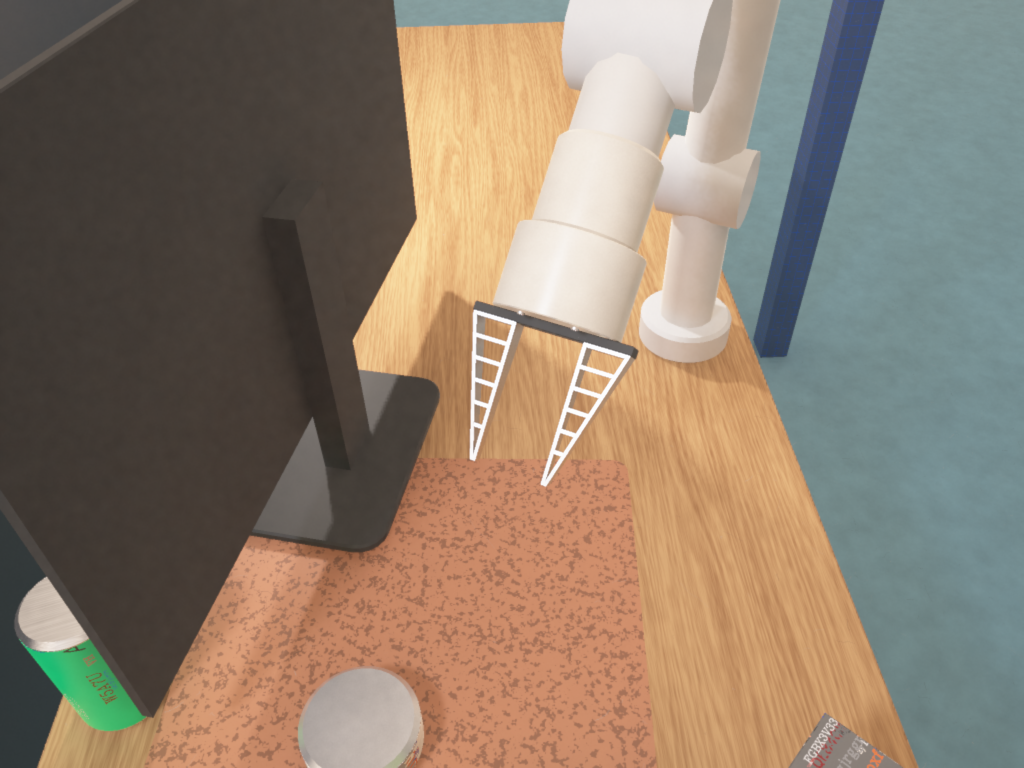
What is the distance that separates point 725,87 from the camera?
2.409ft

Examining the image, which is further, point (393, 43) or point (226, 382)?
point (393, 43)

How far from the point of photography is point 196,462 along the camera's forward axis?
559mm

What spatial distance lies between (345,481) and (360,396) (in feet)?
0.261

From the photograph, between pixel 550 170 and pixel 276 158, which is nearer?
pixel 550 170

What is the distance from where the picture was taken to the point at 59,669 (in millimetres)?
550

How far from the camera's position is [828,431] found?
205.5 centimetres

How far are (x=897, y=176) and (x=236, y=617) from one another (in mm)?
2900

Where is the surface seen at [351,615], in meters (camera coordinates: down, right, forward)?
(0.188, -0.130, 0.683)

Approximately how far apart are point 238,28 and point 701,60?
0.969 feet

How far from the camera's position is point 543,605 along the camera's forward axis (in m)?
0.687

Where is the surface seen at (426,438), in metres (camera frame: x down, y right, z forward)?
(0.054, -0.084, 0.827)

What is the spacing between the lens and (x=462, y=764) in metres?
0.594

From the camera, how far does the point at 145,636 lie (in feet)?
1.722

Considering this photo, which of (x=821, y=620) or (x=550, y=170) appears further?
(x=821, y=620)

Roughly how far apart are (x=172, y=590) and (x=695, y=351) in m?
0.560

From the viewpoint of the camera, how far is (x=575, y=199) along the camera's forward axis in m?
0.473

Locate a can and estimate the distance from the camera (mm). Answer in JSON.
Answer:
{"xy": [362, 722], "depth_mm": 582}
